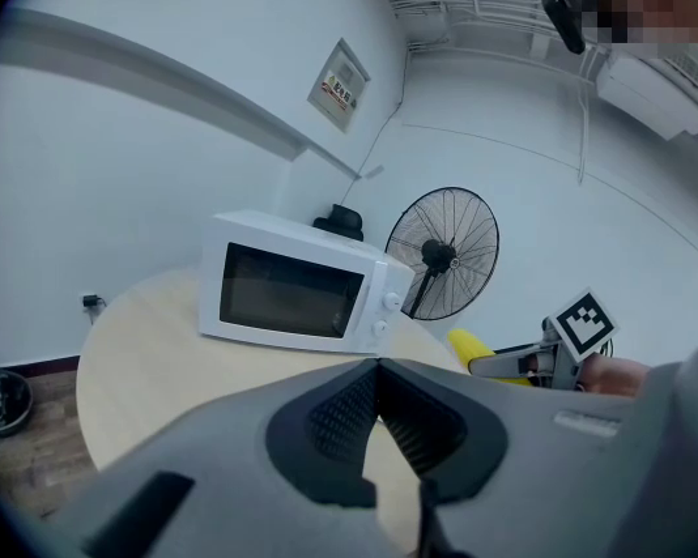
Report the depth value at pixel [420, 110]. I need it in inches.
55.4 inches
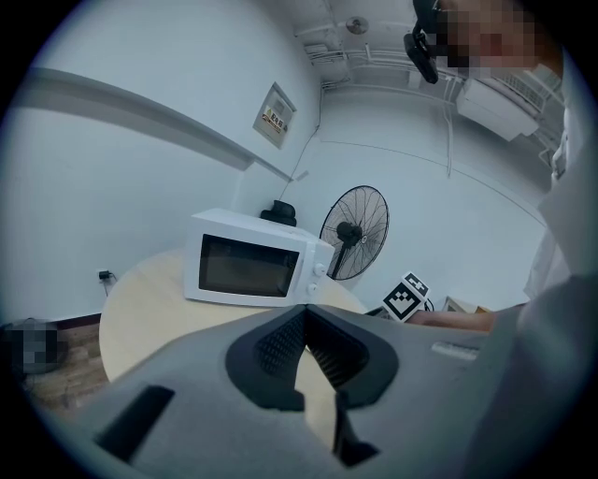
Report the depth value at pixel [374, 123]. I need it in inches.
54.9 inches
